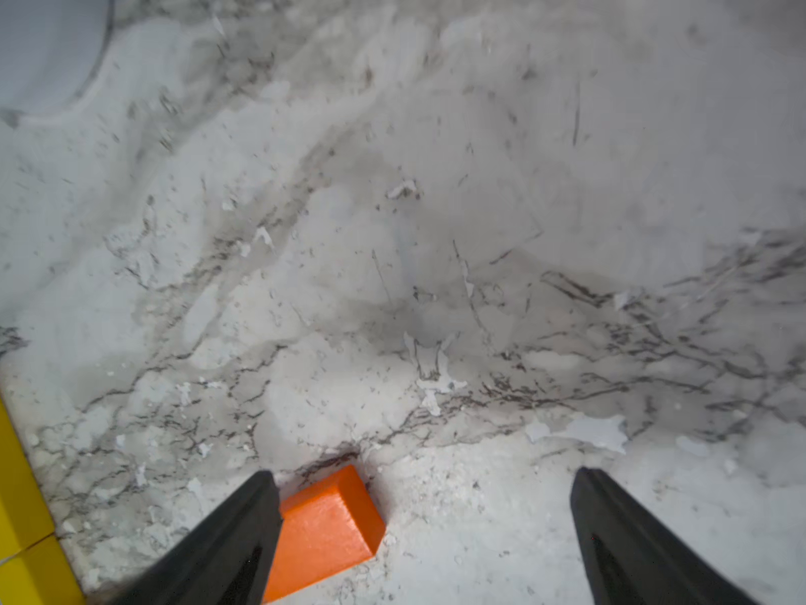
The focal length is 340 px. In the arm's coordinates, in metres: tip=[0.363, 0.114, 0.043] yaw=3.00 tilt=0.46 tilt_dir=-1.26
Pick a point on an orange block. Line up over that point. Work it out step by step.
Orange block: pixel (333, 528)
Going straight down, the gripper lands at: (440, 436)
Gap right in the picture ≈ -0.038 m
Gap up in the picture ≈ -0.031 m
Picture right, in the arm's axes = (cos(yaw), sin(yaw)) = (cos(3.00), sin(3.00)) = (-0.990, 0.141)
Picture up, in the arm's axes = (-sin(yaw), cos(yaw)) = (-0.141, -0.990)
Move = gap right × picture right + gap up × picture up = -0.038 × (-0.990, 0.141) + (-0.031) × (-0.141, -0.990) = (0.042, 0.025) m
New position = tip + move = (0.363, 0.114) + (0.042, 0.025) = (0.405, 0.139) m
Distance to move = √(0.042² + 0.025²) = 0.049 m
Already lined up (within 0.02 m)? 0.049 ≥ 0.02, so no
